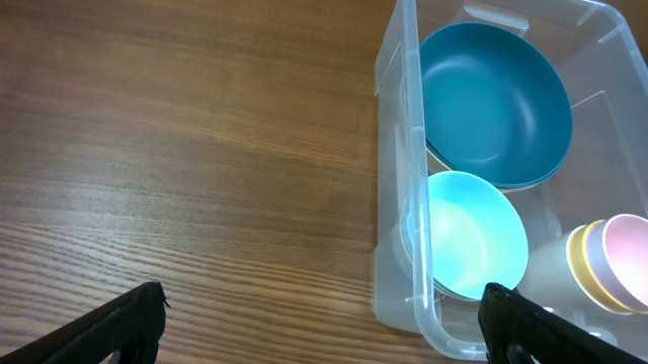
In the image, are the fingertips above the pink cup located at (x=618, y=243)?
no
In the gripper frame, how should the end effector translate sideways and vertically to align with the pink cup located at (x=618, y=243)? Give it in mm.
233 mm to the right and 84 mm down
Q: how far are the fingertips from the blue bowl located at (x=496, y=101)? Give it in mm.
approx. 413 mm
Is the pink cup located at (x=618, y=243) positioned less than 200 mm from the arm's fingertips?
no
